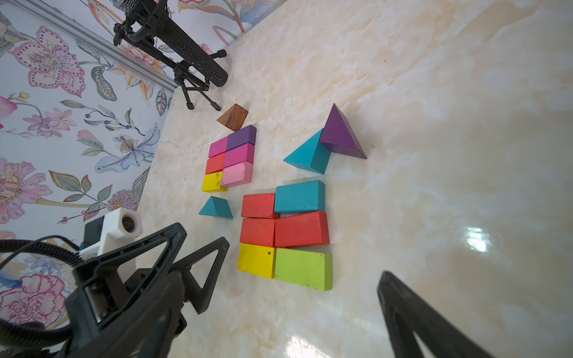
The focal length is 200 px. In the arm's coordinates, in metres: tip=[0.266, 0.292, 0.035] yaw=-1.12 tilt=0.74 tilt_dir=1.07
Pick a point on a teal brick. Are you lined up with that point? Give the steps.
Teal brick: pixel (301, 197)
Going straight down, the gripper lands at: (340, 238)
Error right in the image ≈ -0.046 m
Error up in the image ≈ 0.040 m
Image right, in the arm's axes = (cos(yaw), sin(yaw)) = (cos(-1.12), sin(-1.12)) = (0.436, -0.900)
Image up, in the arm's axes = (-sin(yaw), cos(yaw)) = (0.900, 0.436)
Move = error right × image right + error up × image up = -0.046 × (0.436, -0.900) + 0.040 × (0.900, 0.436) = (0.016, 0.059) m
Target = tip + move = (0.266, 0.292) + (0.016, 0.059) = (0.282, 0.351) m
Length of the move = √(0.016² + 0.059²) = 0.061 m
Lined up (within 0.02 m)? 0.061 ≥ 0.02, so no
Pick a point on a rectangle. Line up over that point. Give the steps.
Rectangle: pixel (301, 267)
Going straight down, the gripper lands at: (340, 238)
Error right in the image ≈ -0.039 m
Error up in the image ≈ -0.030 m
Image right, in the arm's axes = (cos(yaw), sin(yaw)) = (cos(-1.12), sin(-1.12)) = (0.436, -0.900)
Image up, in the arm's axes = (-sin(yaw), cos(yaw)) = (0.900, 0.436)
Move = error right × image right + error up × image up = -0.039 × (0.436, -0.900) + (-0.030) × (0.900, 0.436) = (-0.044, 0.022) m
Target = tip + move = (0.266, 0.292) + (-0.044, 0.022) = (0.222, 0.314) m
Length of the move = √((-0.044)² + 0.022²) = 0.049 m
Lined up to begin with (within 0.02 m)? 0.049 ≥ 0.02, so no
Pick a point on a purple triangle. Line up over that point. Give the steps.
Purple triangle: pixel (339, 139)
Going straight down, the gripper lands at: (340, 238)
Error right in the image ≈ 0.003 m
Error up in the image ≈ 0.098 m
Image right, in the arm's axes = (cos(yaw), sin(yaw)) = (cos(-1.12), sin(-1.12)) = (0.436, -0.900)
Image up, in the arm's axes = (-sin(yaw), cos(yaw)) = (0.900, 0.436)
Move = error right × image right + error up × image up = 0.003 × (0.436, -0.900) + 0.098 × (0.900, 0.436) = (0.090, 0.040) m
Target = tip + move = (0.266, 0.292) + (0.090, 0.040) = (0.356, 0.332) m
Length of the move = √(0.090² + 0.040²) = 0.098 m
Lined up to begin with (within 0.02 m)? 0.098 ≥ 0.02, so no
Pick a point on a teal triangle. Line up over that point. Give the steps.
Teal triangle: pixel (215, 208)
Going straight down, the gripper lands at: (340, 238)
Error right in the image ≈ -0.203 m
Error up in the image ≈ 0.023 m
Image right, in the arm's axes = (cos(yaw), sin(yaw)) = (cos(-1.12), sin(-1.12)) = (0.436, -0.900)
Image up, in the arm's axes = (-sin(yaw), cos(yaw)) = (0.900, 0.436)
Move = error right × image right + error up × image up = -0.203 × (0.436, -0.900) + 0.023 × (0.900, 0.436) = (-0.068, 0.193) m
Target = tip + move = (0.266, 0.292) + (-0.068, 0.193) = (0.198, 0.485) m
Length of the move = √((-0.068)² + 0.193²) = 0.205 m
Lined up to begin with (within 0.02 m)? 0.205 ≥ 0.02, so no
